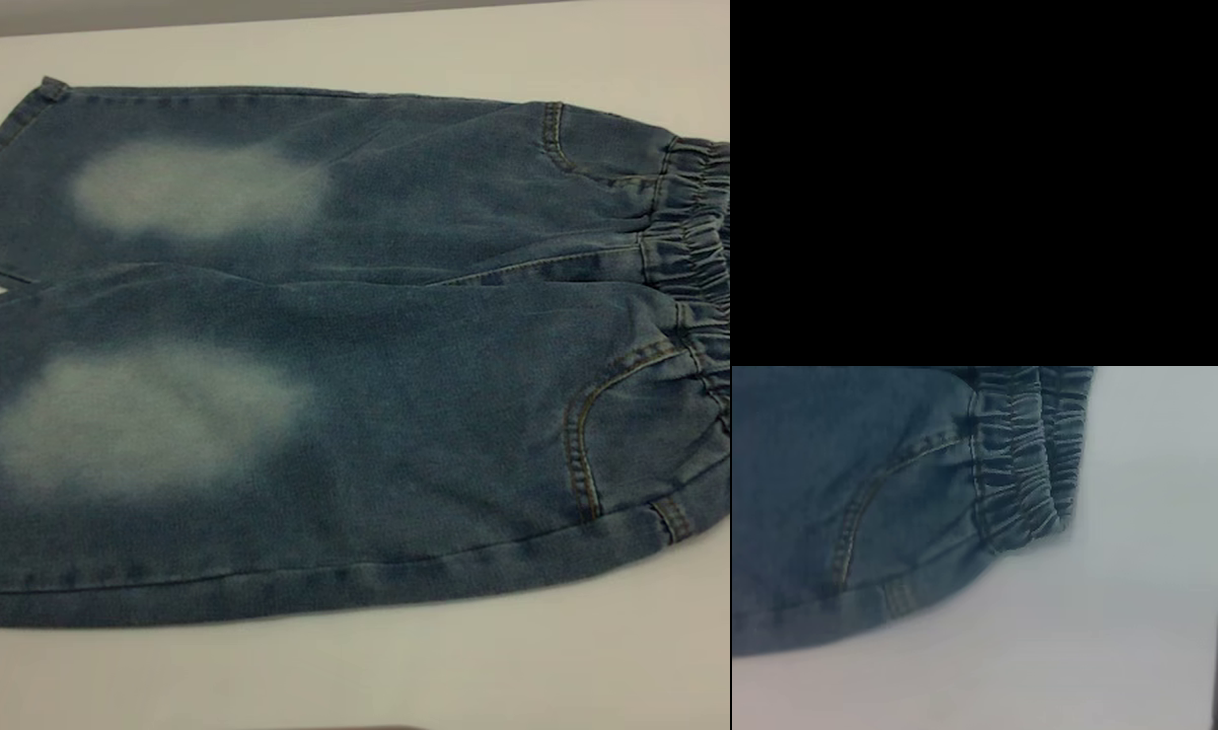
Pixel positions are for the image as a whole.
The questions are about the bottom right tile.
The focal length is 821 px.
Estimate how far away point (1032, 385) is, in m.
0.506
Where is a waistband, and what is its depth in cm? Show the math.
Position in the image: (1029, 400)
Edges: (979, 378), (1087, 397)
Size in pixels = √((1087 − 979)² + (397 − 378)²) = 110 px
Physical size ≈ 6.8 cm
Distance = focal length × physical size / size in pixels = 821 × 6.8 / 110 = 50.8 cm
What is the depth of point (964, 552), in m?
0.455
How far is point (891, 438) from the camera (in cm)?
48.2
